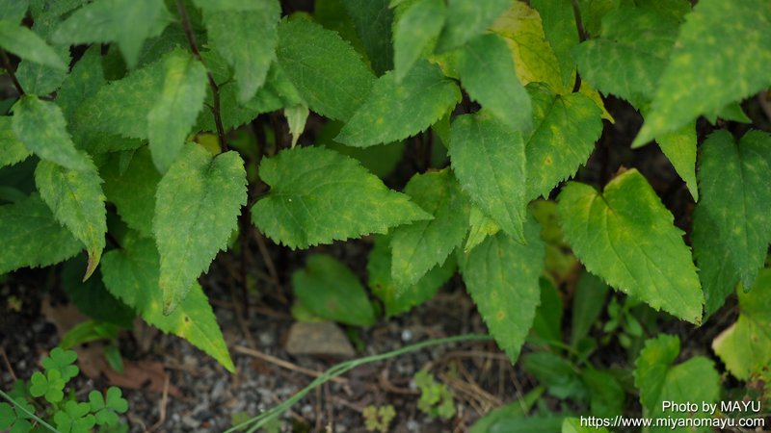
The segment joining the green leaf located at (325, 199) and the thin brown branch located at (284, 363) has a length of 5.6 inches.
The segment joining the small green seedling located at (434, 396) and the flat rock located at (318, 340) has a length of 3.1 inches.
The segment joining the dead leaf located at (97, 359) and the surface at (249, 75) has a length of 8.6 inches.
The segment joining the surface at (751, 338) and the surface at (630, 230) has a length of 4.3 inches.
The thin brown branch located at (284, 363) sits 16.7 inches from the camera.
